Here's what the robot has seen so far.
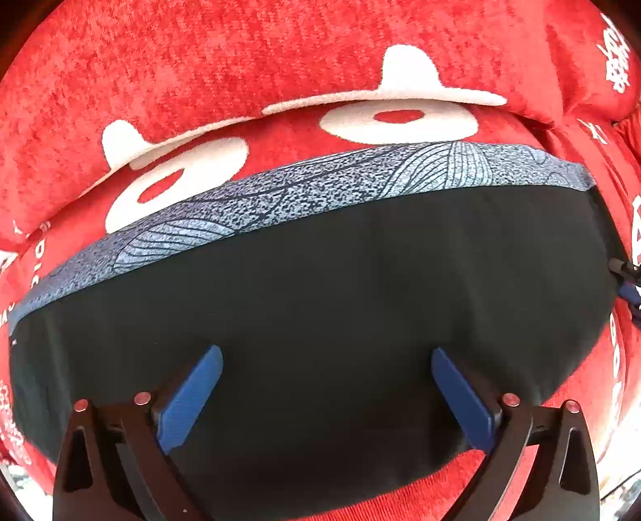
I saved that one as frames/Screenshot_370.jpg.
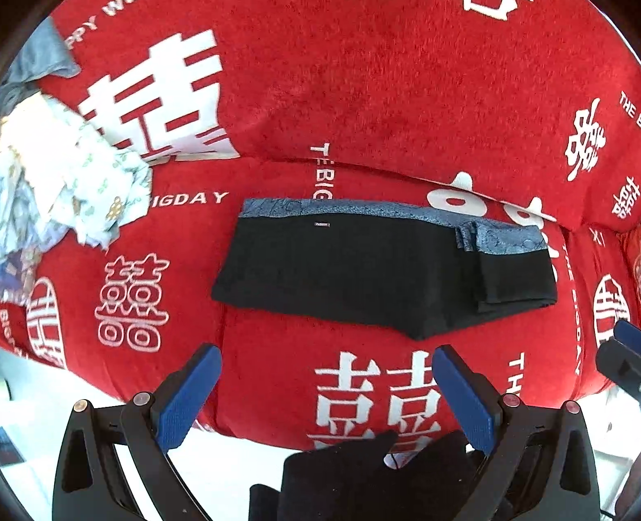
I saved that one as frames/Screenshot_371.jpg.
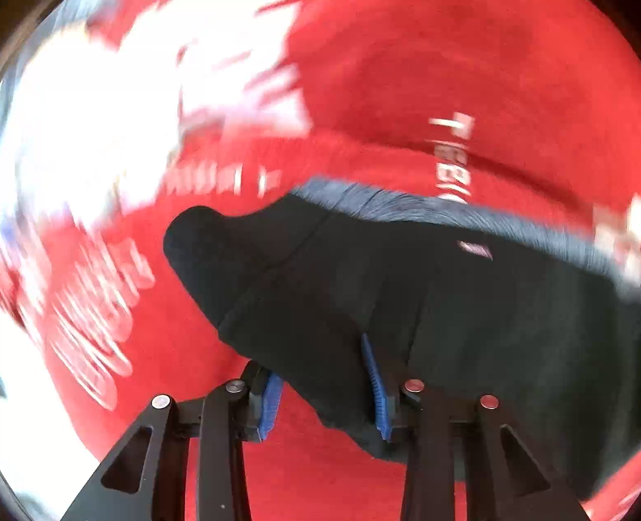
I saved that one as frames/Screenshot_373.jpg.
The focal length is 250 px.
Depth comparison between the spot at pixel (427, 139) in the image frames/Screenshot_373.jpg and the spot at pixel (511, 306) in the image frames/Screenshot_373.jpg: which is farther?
The spot at pixel (427, 139) in the image frames/Screenshot_373.jpg is deeper.
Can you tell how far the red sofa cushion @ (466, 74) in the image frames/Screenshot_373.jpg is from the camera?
141 mm or so.
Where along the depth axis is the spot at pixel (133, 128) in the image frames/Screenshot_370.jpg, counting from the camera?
116 mm or so.
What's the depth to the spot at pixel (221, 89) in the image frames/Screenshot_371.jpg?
Close to 325 mm.
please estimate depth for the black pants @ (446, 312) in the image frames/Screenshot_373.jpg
Close to 136 mm.
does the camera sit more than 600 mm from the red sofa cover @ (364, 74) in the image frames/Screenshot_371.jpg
No.
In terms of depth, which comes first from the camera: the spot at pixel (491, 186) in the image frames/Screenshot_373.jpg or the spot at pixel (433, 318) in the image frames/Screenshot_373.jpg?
The nearer one is the spot at pixel (433, 318) in the image frames/Screenshot_373.jpg.
